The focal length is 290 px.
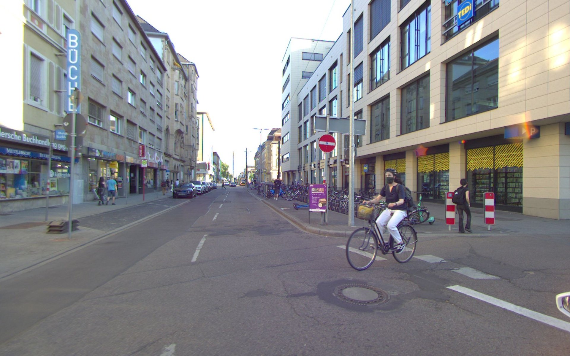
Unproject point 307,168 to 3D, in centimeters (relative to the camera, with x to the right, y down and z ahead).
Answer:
(362, -196, 5188)

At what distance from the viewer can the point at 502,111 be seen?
41.9 feet

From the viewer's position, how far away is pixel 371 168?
94.1 feet

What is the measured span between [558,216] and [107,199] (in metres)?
25.5

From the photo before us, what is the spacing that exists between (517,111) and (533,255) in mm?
8207

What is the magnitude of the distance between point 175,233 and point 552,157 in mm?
14775

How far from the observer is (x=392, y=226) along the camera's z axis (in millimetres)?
5169

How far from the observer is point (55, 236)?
26.5 feet

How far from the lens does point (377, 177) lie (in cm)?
2671

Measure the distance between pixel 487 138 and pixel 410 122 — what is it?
4318 cm

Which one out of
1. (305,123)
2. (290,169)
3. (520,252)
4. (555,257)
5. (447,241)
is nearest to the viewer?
(555,257)

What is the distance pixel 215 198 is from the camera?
25.8 meters

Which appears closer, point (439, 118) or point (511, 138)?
point (511, 138)

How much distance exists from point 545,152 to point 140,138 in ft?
114

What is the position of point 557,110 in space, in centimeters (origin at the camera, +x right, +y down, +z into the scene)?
(978, -243, 1059)

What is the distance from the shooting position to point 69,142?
7.95 meters

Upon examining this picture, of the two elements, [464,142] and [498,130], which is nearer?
[498,130]

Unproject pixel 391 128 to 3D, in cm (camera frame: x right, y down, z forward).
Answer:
(779, -368, 2186)

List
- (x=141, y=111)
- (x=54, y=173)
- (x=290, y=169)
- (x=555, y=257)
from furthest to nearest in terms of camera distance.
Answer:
(x=290, y=169) → (x=141, y=111) → (x=54, y=173) → (x=555, y=257)

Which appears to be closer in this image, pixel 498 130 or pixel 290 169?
pixel 498 130

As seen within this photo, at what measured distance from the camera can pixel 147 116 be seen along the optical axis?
33677 mm

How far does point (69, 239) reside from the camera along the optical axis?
7.85m

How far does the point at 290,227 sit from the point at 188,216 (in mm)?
5515
